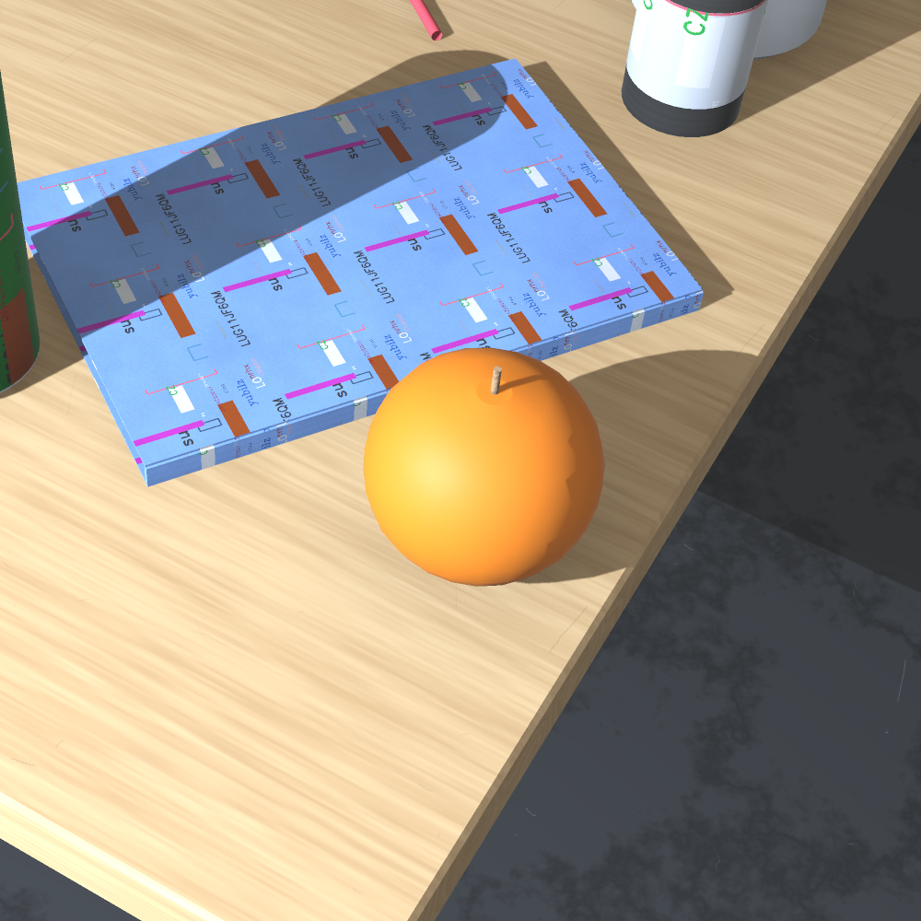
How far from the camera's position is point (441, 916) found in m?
1.34

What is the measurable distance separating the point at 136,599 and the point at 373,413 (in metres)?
0.11

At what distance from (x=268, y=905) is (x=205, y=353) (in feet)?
0.68

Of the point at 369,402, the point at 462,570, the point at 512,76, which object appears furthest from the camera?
the point at 512,76

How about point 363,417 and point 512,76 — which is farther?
point 512,76

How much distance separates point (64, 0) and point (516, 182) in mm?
226

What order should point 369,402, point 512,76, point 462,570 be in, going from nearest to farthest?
1. point 462,570
2. point 369,402
3. point 512,76

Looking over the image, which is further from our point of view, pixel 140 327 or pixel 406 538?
pixel 140 327

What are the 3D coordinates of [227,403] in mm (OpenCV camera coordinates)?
(-81, -20, 603)

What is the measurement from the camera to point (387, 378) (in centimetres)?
61.6

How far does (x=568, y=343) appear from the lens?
2.109ft

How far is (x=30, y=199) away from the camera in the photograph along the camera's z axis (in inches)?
26.02

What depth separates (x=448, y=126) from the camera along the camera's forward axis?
0.71 metres

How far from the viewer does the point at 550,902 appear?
1356 millimetres

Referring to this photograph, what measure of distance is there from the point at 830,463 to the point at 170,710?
1.23 metres

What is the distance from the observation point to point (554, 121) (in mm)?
717

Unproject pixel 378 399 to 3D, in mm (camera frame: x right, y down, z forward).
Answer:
(-29, -22, 614)

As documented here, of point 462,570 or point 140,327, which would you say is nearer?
point 462,570

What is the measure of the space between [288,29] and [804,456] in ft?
3.35

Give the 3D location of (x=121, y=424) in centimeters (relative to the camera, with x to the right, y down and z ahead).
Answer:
(-11.8, -1.3, 60.5)

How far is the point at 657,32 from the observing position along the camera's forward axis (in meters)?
0.70

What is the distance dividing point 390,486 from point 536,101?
0.25 meters

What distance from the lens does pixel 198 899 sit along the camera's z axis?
495 millimetres
